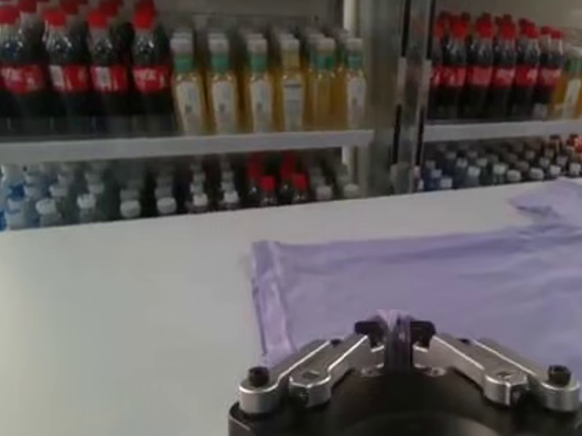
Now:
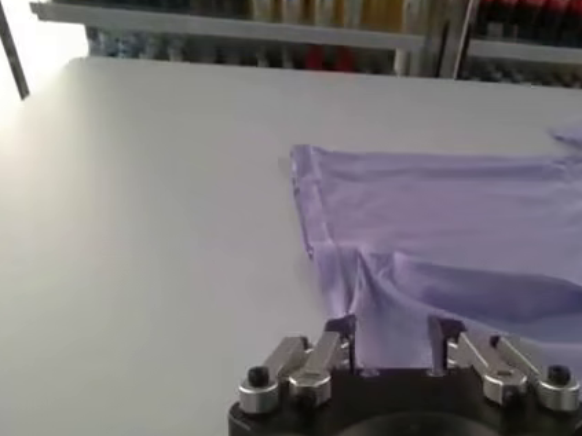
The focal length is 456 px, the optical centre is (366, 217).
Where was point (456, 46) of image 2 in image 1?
[411, 132]
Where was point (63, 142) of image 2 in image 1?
out of view
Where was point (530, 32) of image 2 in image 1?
[481, 111]
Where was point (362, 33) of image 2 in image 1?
[307, 134]
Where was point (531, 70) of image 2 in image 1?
[484, 145]
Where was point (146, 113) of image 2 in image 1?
[35, 325]
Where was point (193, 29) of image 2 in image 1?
[113, 154]
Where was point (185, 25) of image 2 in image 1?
[103, 151]
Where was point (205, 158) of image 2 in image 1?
[128, 403]
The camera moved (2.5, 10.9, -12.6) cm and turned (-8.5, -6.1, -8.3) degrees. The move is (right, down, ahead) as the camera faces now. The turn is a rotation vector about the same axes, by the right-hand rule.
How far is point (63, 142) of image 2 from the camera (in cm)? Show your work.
Match in image 1: out of view, so can't triangulate
Estimated depth ≈ 42.5 cm
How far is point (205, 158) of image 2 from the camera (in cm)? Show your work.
Match in image 1: (128, 403)
Lens distortion: small
Corrected for the turn = (128, 403) rotated by (8.5, 6.1, 8.3) degrees = (178, 292)
Parallax in y = 292 - 158 = 134 px
Pixels from centre = 292 - 217 = 75 px
Depth = (focal length × move down - pixels from centre × move ahead) / parallax = (456 × 10.9 - 75 × (-12.6)) / 134 = (4970.4 - (-945)) / 134 = 5915.4 / 134 = 44.1 cm
